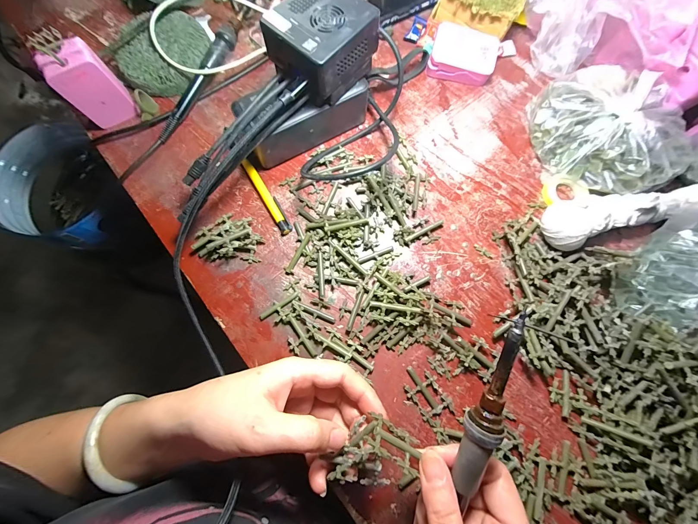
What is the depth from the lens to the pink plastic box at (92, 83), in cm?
30.4
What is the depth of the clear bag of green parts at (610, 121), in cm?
30.0
